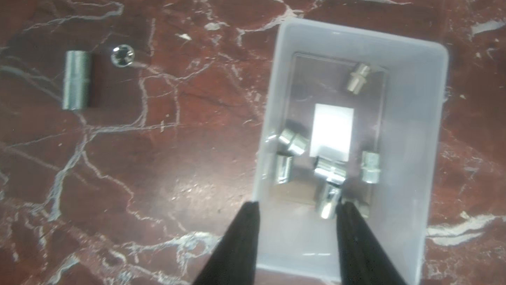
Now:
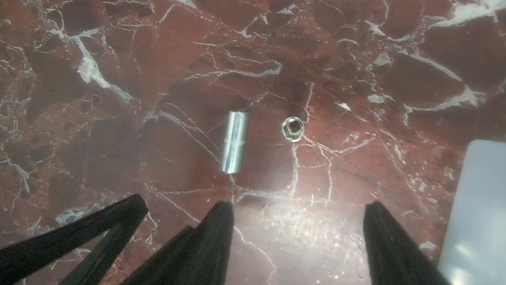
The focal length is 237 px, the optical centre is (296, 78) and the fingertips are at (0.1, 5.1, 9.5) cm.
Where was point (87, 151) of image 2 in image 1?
out of view
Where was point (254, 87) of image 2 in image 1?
[97, 29]
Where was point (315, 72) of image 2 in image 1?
[155, 8]
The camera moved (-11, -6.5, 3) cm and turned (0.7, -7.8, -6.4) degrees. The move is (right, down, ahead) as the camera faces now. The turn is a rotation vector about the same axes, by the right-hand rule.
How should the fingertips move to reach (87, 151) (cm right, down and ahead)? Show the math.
Same point in image 1: out of view, so can't triangulate
Depth ≈ 22.9 cm
Right of the camera ≈ -20.2 cm
Down from the camera ≈ 6.6 cm
From the fingertips = (right, down, depth) - fingertips = (-20.2, 6.6, 22.9) - (0.1, 5.1, 9.5) = (-20.3, 1.5, 13.4) cm
Between the fingers? no
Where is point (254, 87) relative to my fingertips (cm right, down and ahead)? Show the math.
Same point in image 1: (97, 29)
Lens distortion: small
Corrected for the turn = (97, 29) rotated by (-0.7, 7.8, 6.4) degrees = (153, 18)
Parallax in x = 153 - 254 = -101 px
Pixels from centre = 153 - 296 = -143 px
Depth = (focal length * move right - pixels from centre * move ahead) / parallax = (237 * (-11) - (-143) * 3) / (-101) = (-2607 - (-429)) / (-101) = -2178 / (-101) = 21.6 cm
Right of the camera = (x - centre x) * depth / focal length = (254 - 296) * 21.6 / 237 = -3.8 cm
Down from the camera = (y - centre y) * depth / focal length = (87 - 78) * 21.6 / 237 = 0.8 cm
From the fingertips = (right, down, depth) - fingertips = (-3.8, 0.8, 21.6) - (0.1, 5.1, 9.5) = (-3.9, -4.3, 12.1) cm
Between the fingers? no
